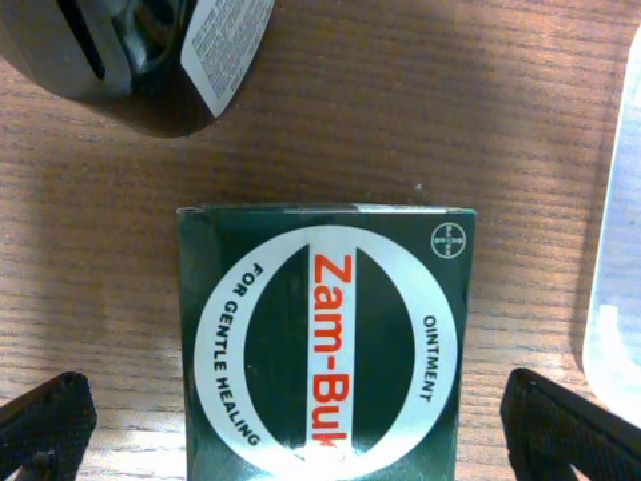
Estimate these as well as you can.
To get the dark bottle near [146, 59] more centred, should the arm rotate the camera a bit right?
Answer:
no
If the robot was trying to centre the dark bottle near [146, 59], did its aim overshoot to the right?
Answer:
yes
